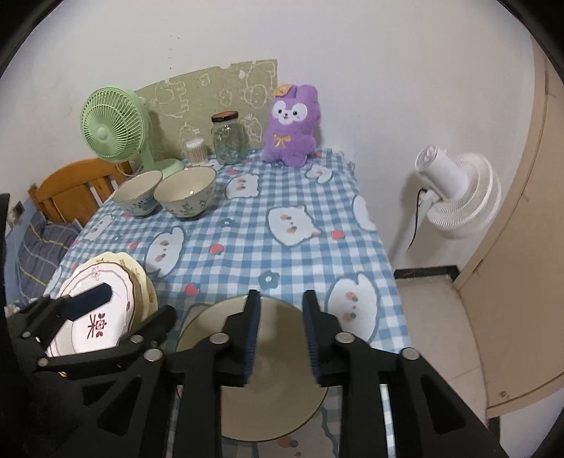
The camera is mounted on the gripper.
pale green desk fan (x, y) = (113,127)
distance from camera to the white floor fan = 44 centimeters
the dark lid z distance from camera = 46 centimeters
